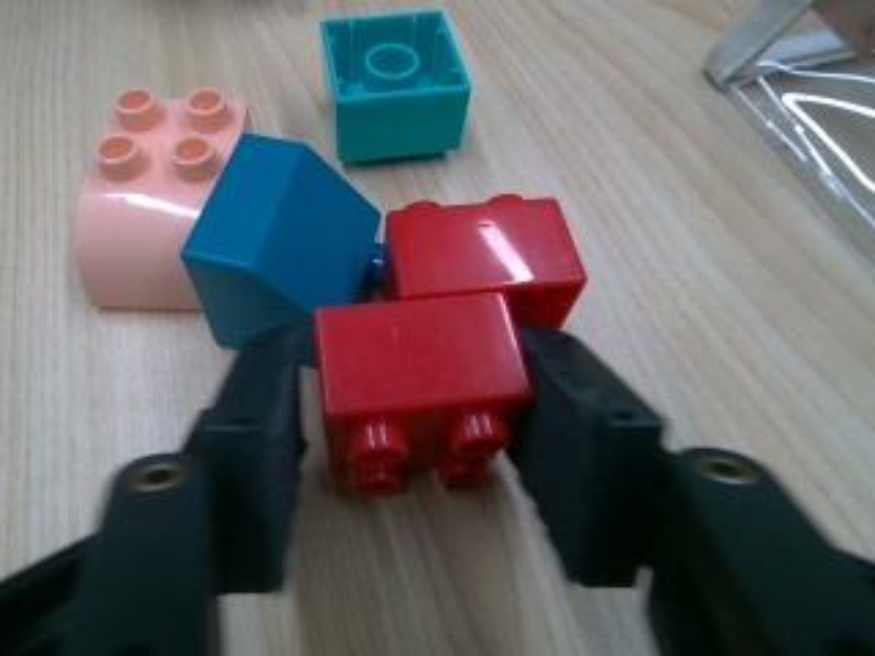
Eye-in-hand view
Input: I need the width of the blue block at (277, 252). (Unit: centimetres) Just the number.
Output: 3.3
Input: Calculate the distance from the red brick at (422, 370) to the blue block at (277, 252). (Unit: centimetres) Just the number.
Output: 3.4
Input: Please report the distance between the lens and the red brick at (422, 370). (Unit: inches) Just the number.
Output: 3.6
